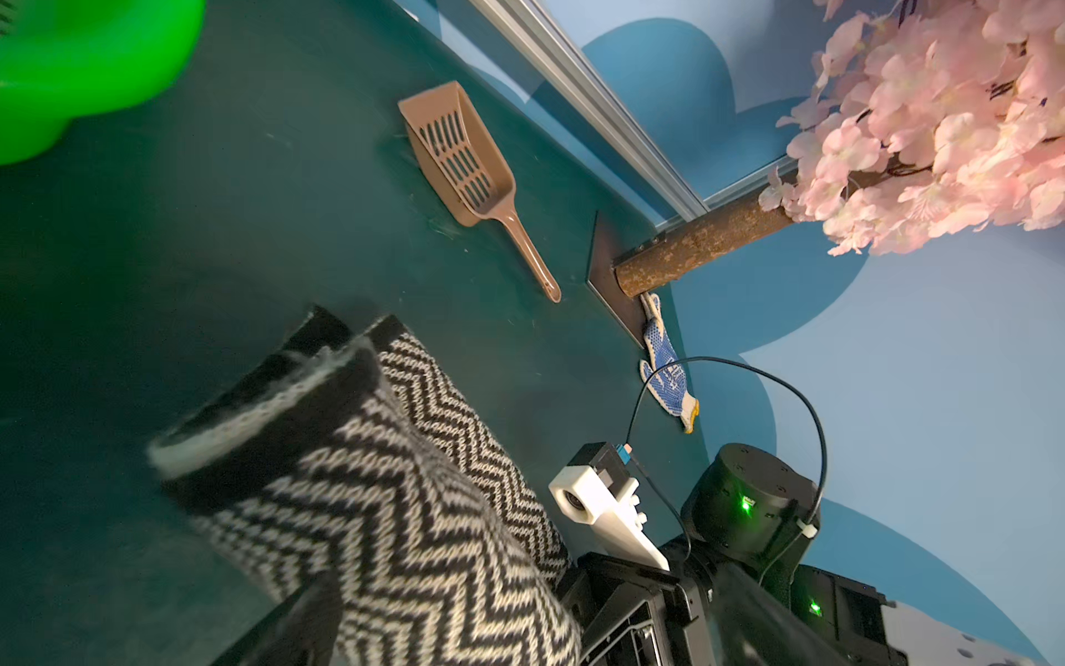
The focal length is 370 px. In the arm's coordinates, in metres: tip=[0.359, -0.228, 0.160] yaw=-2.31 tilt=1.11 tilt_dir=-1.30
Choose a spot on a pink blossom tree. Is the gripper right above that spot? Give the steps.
Pink blossom tree: at (933, 107)
Spot straight below the gripper: (434, 549)
Error right in the picture ≈ 0.266 m
Error up in the picture ≈ 0.269 m
Picture right, in the arm's axes = (cos(yaw), sin(yaw)) = (cos(-2.31), sin(-2.31)) = (-0.674, -0.739)
Picture up, in the arm's axes = (-sin(yaw), cos(yaw)) = (0.739, -0.674)
Move = error right · picture right + error up · picture up = 0.266 · (-0.674, -0.739) + 0.269 · (0.739, -0.674) = (0.020, -0.378) m
Target = tip + move = (0.359, -0.228) + (0.020, -0.378) = (0.379, -0.606) m
Length of the move = √(0.020² + (-0.378)²) = 0.379 m
Lined up (within 0.02 m)? 0.379 ≥ 0.02, so no
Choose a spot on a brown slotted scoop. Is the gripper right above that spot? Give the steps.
Brown slotted scoop: at (460, 158)
Spot straight below the gripper: (434, 549)
Error right in the picture ≈ 0.050 m
Error up in the picture ≈ 0.264 m
Picture right, in the arm's axes = (cos(yaw), sin(yaw)) = (cos(-2.31), sin(-2.31)) = (-0.674, -0.739)
Picture up, in the arm's axes = (-sin(yaw), cos(yaw)) = (0.739, -0.674)
Move = error right · picture right + error up · picture up = 0.050 · (-0.674, -0.739) + 0.264 · (0.739, -0.674) = (0.161, -0.215) m
Target = tip + move = (0.359, -0.228) + (0.161, -0.215) = (0.520, -0.443) m
Length of the move = √(0.161² + (-0.215)²) = 0.269 m
Lined up (within 0.02 m)? 0.269 ≥ 0.02, so no
